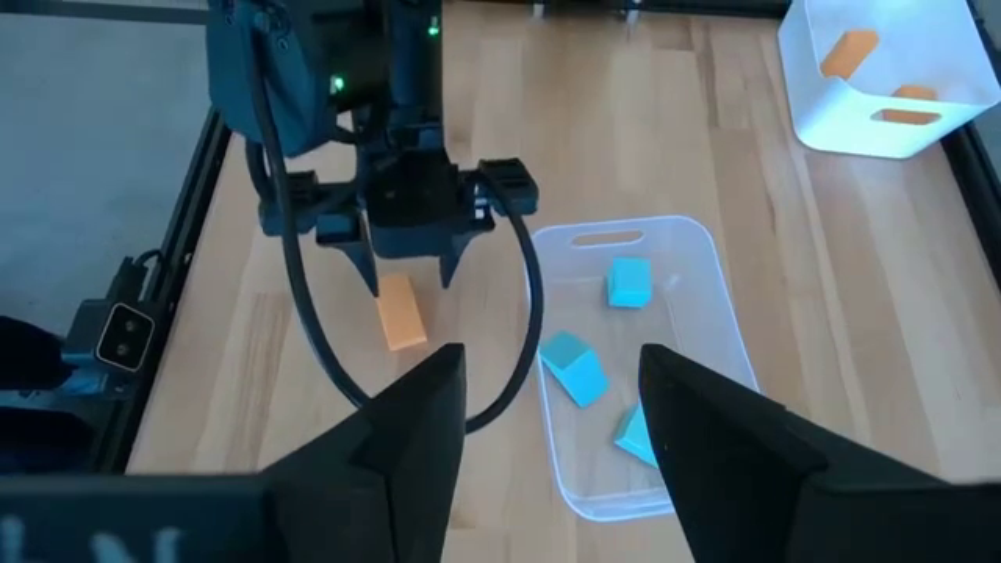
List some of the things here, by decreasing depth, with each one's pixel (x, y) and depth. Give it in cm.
orange block: [907, 91]; 50.1 cm
white plastic bin: [937, 44]; 49.5 cm
orange block: [854, 47]; 48.9 cm
white plastic bin: [692, 313]; 42.5 cm
blue cube: [629, 282]; 41.3 cm
blue cube: [576, 366]; 38.4 cm

